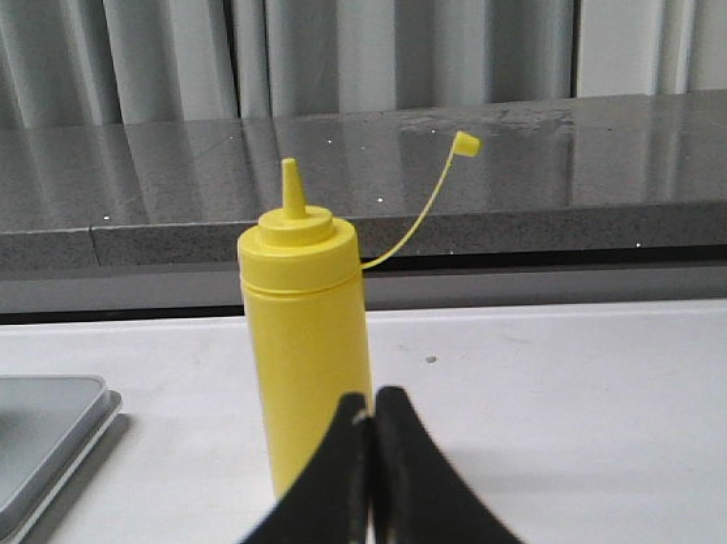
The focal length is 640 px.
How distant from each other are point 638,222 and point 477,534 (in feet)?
1.756

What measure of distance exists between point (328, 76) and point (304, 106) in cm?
7.4

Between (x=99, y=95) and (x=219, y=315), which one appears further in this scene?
(x=99, y=95)

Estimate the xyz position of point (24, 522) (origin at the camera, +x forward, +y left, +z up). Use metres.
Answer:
(0.354, 0.183, -0.135)

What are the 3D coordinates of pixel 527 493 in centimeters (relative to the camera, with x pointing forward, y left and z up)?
(37.8, -9.6, -12.9)

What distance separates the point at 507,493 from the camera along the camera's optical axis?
0.378 meters

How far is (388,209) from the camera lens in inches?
23.27

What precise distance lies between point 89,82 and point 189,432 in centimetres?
93.1

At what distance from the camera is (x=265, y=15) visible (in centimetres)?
111.8

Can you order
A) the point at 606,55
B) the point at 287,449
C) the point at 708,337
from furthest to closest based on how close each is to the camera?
1. the point at 606,55
2. the point at 708,337
3. the point at 287,449

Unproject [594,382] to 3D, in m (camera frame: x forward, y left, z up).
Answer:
(0.475, -0.170, -0.082)

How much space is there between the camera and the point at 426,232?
573 millimetres

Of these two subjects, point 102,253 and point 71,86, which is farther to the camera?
point 71,86

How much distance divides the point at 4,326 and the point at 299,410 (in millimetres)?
454

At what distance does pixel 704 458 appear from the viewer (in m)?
0.391

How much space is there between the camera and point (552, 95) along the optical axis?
44.53 inches

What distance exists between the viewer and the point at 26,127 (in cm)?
121.6

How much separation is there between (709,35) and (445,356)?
877mm

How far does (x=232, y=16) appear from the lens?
1.134m

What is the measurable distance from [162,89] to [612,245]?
0.935 m

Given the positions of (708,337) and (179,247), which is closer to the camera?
(708,337)

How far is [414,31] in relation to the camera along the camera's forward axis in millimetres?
1144

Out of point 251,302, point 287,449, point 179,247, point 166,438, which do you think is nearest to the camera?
point 251,302
